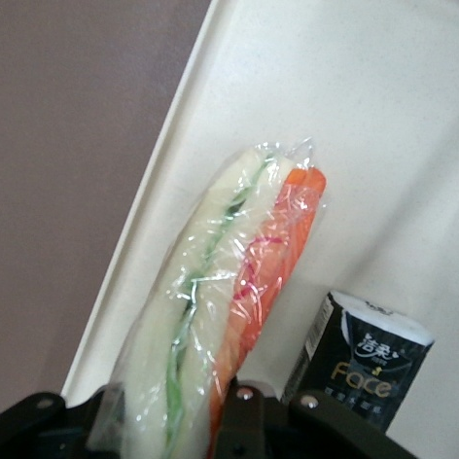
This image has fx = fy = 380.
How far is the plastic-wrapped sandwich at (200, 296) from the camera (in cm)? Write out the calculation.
Actual size ≈ 4.1 cm
Edge pixels: (158, 277), (262, 325)
Size in pixels = √((262 − 158)² + (325 − 277)²) = 115 px
Depth = focal length × actual size / size in pixels = 380 × 4.1 / 115 = 13.5 cm
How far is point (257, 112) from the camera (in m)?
0.195
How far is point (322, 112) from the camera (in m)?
0.193
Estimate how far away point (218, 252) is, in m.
0.139
